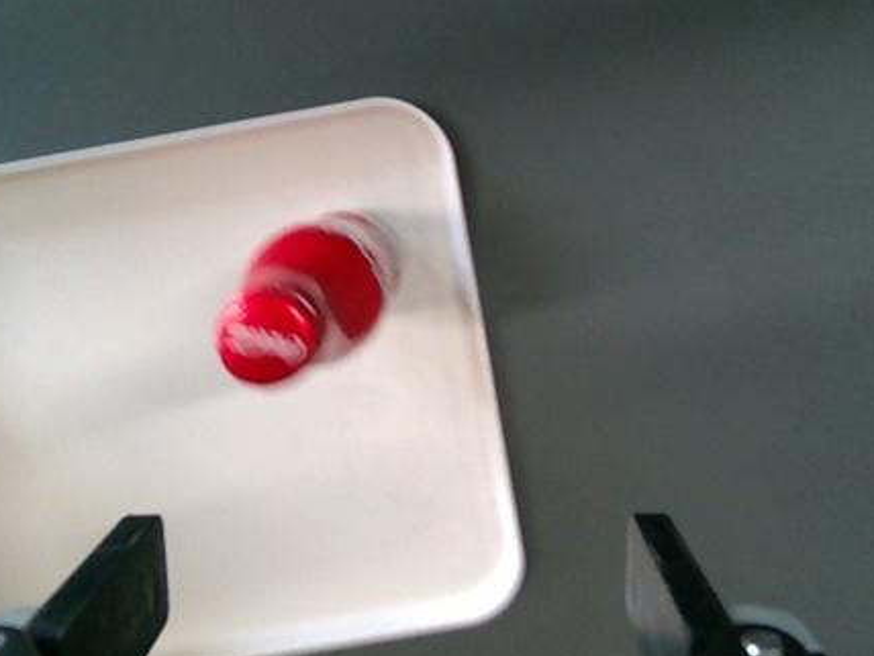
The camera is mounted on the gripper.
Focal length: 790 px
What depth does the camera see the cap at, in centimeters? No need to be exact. 21 cm.
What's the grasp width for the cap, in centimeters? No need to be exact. 3 cm.
